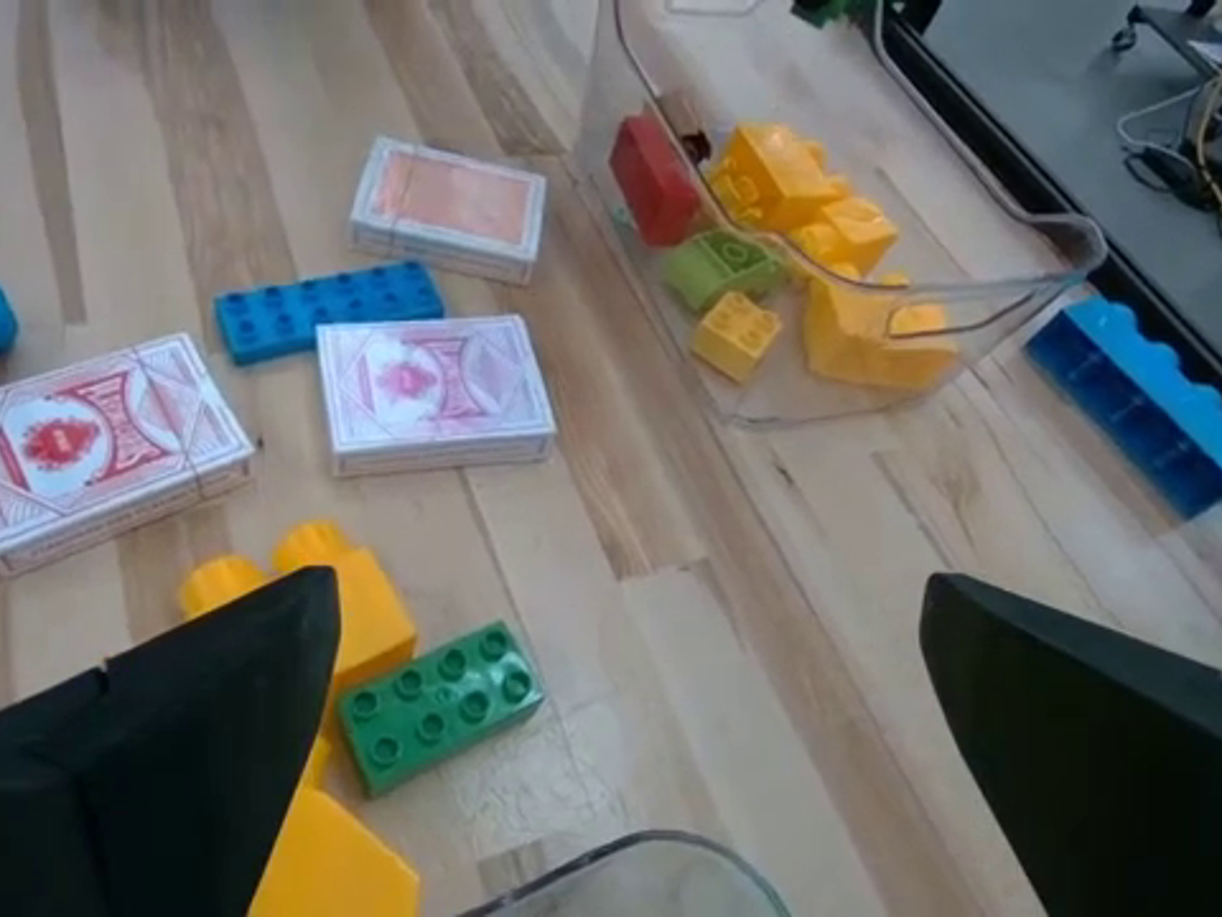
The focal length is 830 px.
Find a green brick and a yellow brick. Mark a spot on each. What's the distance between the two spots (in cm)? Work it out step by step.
Green brick: at (418, 714), depth ≈ 27.2 cm
Yellow brick: at (737, 332), depth ≈ 37.7 cm
Offset in the image plane ≈ 19.0 cm
Depth offset = 37.7 - 27.2 = 10.5 cm
Distance = √(offset in the image plane² + depth offset²) = √(19.0² + 10.5²) = 21.7 cm
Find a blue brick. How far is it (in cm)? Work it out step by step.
Pixel: (271, 317)
Edge pixels: (221, 332), (433, 289)
Apparent size = √((433 - 221)² + (332 - 289)²) = 216 px
Physical size ≈ 9.5 cm
Depth = focal length · physical size / apparent size = 830 · 9.5 / 216 = 36.5 cm
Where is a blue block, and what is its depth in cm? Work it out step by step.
Pixel: (1205, 457)
Edge pixels: (1116, 439), (1182, 372)
Apparent size = √((1182 - 1116)² + (439 - 372)²) = 94 px
Physical size ≈ 5.1 cm
Depth = focal length · physical size / apparent size = 830 · 5.1 / 94 = 45.0 cm
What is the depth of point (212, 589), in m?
0.269
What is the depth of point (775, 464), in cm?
39.1
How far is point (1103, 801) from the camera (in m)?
0.077
